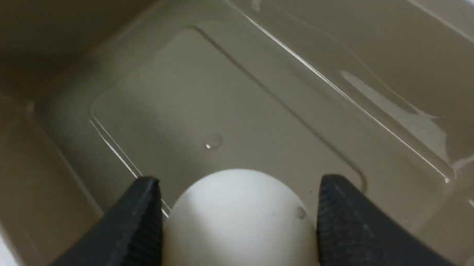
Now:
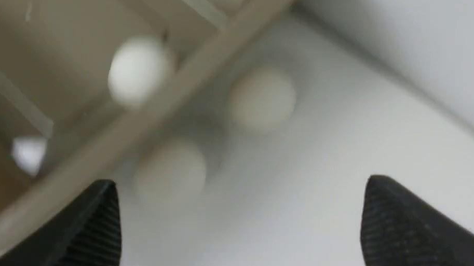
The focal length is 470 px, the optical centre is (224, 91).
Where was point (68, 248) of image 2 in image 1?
on the gripper
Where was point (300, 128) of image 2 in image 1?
out of view
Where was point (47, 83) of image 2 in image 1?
hidden
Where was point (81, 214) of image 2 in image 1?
on the gripper
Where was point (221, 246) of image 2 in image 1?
out of view
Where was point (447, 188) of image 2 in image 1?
out of view
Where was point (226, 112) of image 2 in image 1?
out of view
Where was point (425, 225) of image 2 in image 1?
on the gripper
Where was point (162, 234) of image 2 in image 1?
out of view
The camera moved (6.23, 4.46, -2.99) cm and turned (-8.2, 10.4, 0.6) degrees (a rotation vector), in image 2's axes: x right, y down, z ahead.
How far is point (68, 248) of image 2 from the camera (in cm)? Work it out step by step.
In image 1: it moves with the camera, so can't triangulate
Estimated depth ≈ 8.8 cm
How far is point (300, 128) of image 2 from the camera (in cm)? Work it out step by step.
In image 1: out of view, so can't triangulate
Estimated depth ≈ 31.4 cm
